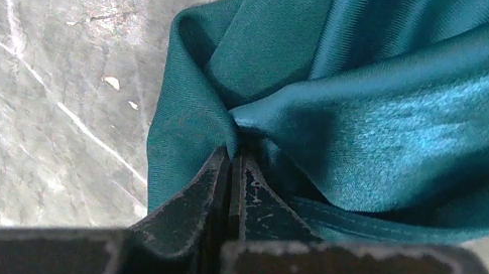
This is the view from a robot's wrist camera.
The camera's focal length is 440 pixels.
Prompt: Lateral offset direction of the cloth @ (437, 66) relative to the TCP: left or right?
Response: Right

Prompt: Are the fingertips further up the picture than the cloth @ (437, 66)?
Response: No

